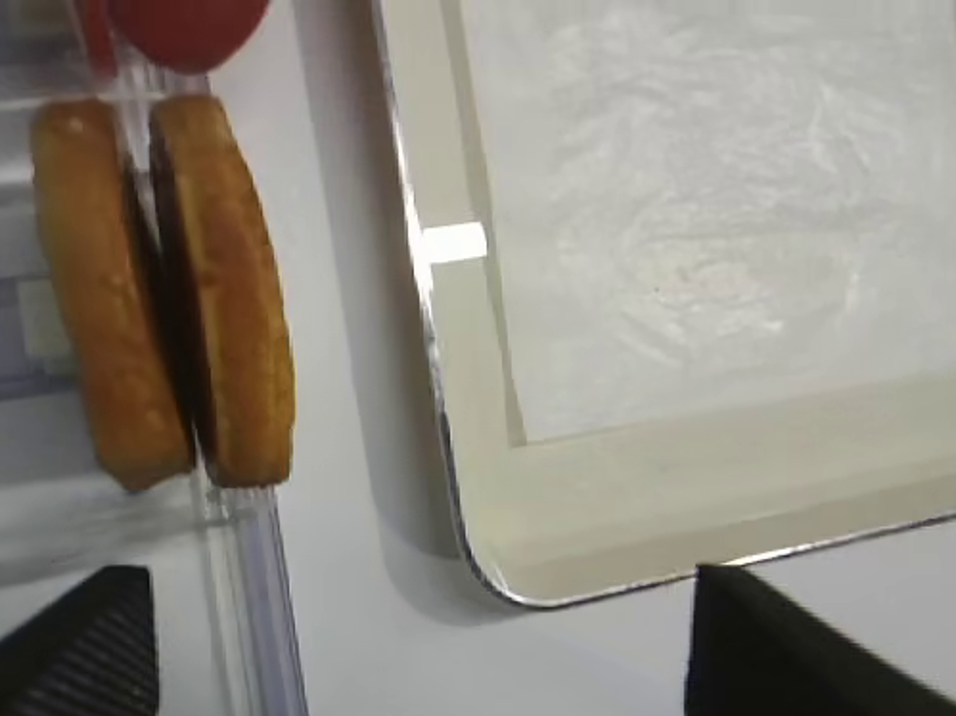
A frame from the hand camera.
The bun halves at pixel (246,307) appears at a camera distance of 19.9 cm.
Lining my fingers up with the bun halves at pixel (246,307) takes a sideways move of 3.7 cm left.
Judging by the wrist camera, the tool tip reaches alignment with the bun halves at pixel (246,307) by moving up.
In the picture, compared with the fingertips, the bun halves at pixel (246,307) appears higher.
